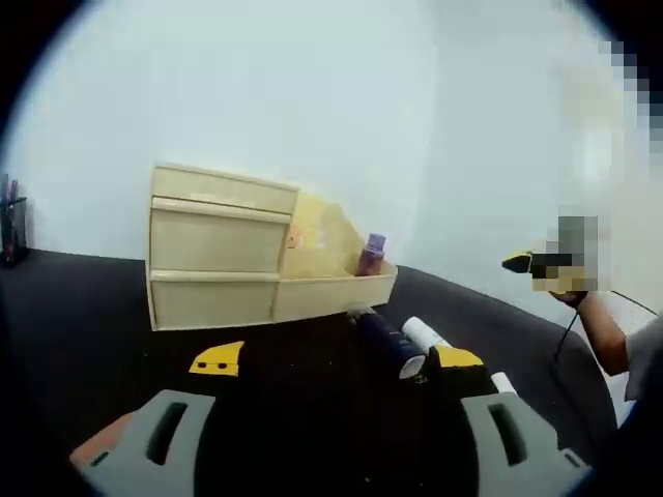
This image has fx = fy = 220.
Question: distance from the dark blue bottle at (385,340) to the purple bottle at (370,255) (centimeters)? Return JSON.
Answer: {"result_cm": 17}

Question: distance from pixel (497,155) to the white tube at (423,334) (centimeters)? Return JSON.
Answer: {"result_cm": 65}

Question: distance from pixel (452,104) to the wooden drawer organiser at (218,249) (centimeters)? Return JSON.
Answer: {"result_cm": 88}

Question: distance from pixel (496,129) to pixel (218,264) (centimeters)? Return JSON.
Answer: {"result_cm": 83}

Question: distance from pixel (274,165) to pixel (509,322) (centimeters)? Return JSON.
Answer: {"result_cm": 59}

